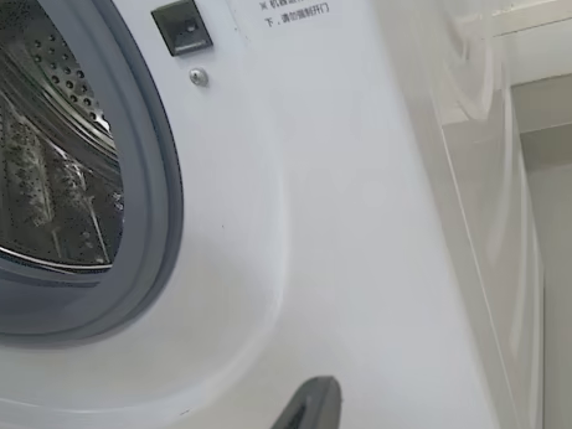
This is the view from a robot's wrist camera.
Point 116,269 has a depth from the camera of 40 cm.
Depth-wise, of point 221,96 and point 531,181, the nearer is point 221,96.
The segment joining point 424,269 and point 223,241 has a length of 12 cm.
Point 424,269 sits 31 cm from the camera.
Between point 223,241 and point 283,130, the one that lies farther from the camera is point 223,241.
Point 128,146 is at a depth of 35 cm.
